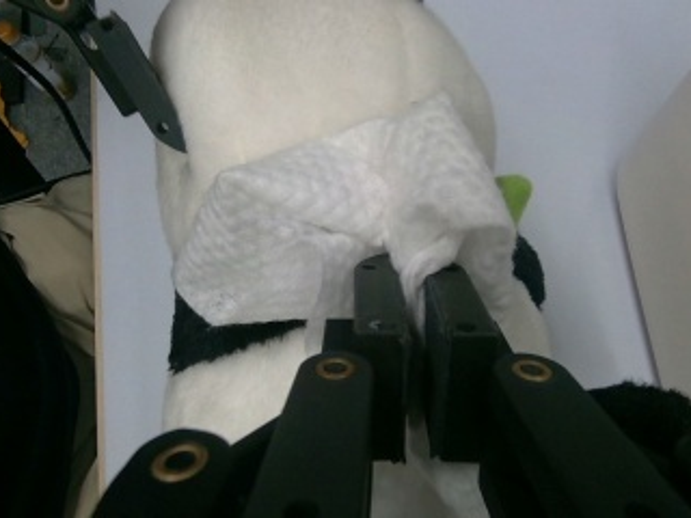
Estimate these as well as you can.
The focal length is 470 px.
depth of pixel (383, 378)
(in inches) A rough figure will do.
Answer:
3 in
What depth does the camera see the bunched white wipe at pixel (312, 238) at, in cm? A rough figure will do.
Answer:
11 cm
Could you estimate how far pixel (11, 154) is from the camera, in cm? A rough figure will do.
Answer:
52 cm
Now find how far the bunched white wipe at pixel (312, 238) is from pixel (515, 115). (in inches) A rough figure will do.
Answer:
9 in
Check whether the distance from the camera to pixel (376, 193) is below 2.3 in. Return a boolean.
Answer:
False
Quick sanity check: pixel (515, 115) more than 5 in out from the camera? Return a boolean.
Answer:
True
